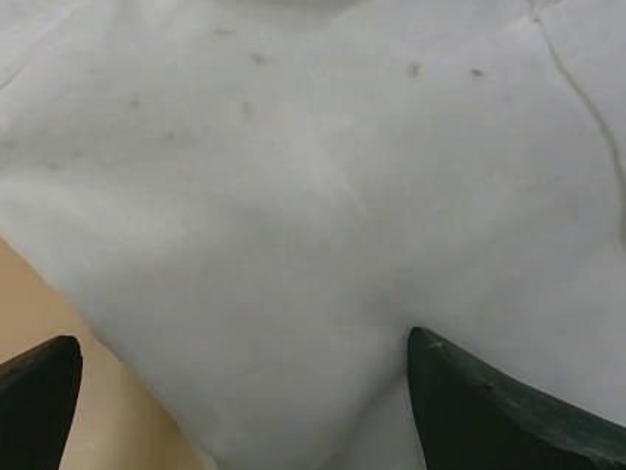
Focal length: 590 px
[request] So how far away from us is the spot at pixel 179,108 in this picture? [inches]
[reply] It's roughly 5.8 in from the lens.
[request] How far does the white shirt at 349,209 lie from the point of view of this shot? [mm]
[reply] Around 149 mm.
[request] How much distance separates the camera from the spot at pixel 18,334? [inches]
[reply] The camera is 7.0 in from the spot at pixel 18,334.
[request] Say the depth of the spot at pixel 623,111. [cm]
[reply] Around 15.5 cm.
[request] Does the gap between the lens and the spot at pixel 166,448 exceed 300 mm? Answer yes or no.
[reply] No.
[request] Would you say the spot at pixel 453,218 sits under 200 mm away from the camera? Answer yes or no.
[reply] Yes.
